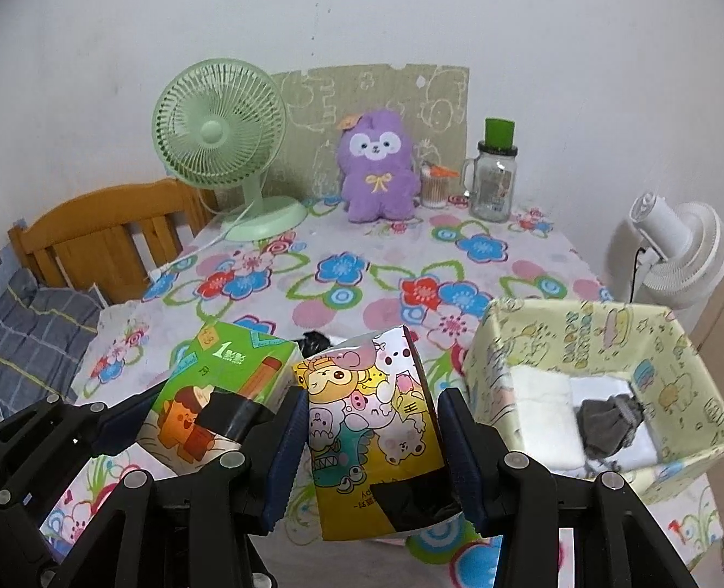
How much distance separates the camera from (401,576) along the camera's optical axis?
0.551ft

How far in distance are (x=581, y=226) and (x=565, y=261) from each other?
0.356 m

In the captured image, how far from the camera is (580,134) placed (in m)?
0.571

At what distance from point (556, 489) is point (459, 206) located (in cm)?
63.9

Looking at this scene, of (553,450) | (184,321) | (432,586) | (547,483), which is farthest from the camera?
(184,321)

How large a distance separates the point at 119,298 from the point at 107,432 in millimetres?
1013

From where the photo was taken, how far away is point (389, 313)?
391mm

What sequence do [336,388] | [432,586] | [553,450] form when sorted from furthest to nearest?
[553,450] > [432,586] > [336,388]

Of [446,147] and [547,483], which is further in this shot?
[446,147]

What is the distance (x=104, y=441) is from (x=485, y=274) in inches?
17.80

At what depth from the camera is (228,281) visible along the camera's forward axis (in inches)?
18.65

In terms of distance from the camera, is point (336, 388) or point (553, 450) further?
point (553, 450)

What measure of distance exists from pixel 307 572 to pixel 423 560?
0.273ft

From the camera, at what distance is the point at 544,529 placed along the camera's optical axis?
1.88 inches

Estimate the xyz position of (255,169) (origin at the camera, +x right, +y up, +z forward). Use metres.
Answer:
(-0.170, 0.200, 0.492)

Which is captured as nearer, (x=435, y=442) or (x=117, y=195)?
(x=435, y=442)

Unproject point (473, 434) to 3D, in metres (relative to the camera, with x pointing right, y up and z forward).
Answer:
(0.032, -0.040, 0.086)

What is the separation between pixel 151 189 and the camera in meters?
0.658

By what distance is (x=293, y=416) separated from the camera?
9.9 centimetres

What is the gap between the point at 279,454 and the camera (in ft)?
0.265

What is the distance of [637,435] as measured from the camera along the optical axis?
0.700ft

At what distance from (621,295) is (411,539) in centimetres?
100.1

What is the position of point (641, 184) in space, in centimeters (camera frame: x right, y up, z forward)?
(71.3, 29.7, 60.6)
